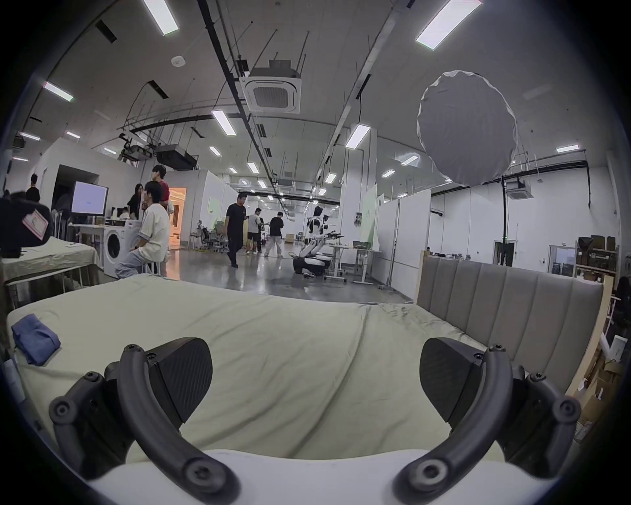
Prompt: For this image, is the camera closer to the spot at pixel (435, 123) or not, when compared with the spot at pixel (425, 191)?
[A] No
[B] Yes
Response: B

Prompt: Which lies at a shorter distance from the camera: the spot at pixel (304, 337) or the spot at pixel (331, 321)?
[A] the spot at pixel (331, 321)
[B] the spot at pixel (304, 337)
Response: B

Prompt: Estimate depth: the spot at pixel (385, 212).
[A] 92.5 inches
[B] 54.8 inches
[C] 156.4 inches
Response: C

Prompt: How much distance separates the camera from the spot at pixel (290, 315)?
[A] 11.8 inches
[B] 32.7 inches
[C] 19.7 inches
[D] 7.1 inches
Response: B

